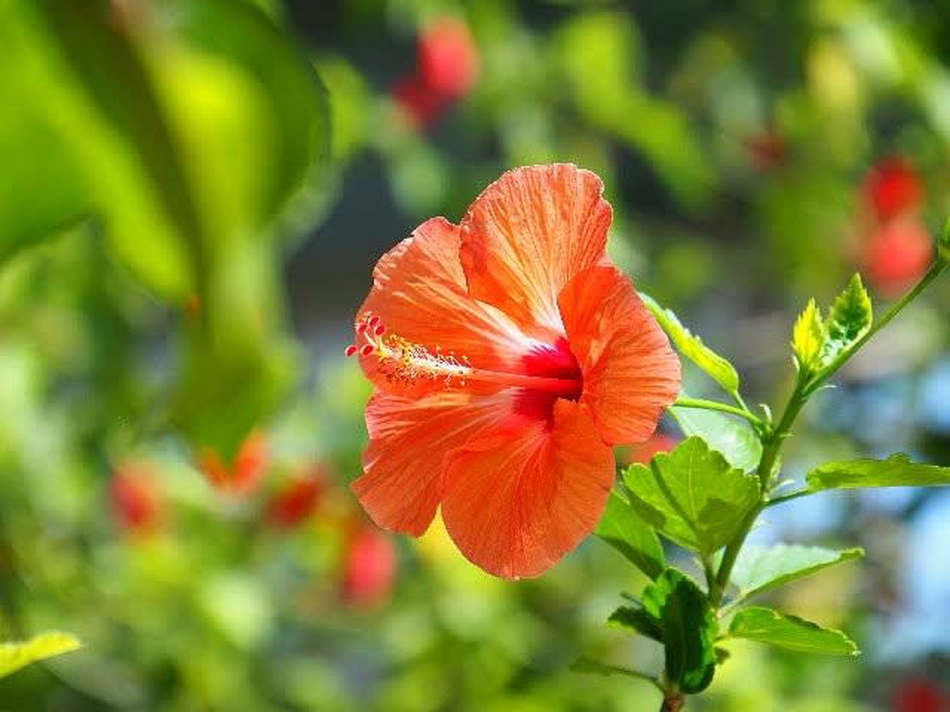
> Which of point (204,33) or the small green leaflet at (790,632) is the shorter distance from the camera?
Point (204,33) is closest.
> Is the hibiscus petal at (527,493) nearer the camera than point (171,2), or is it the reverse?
I'd say point (171,2).
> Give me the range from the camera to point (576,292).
Roughly 60.5 centimeters from the viewpoint.
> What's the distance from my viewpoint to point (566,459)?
59.0 centimeters.
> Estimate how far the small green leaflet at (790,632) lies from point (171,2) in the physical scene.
Roughly 24.3 centimeters.
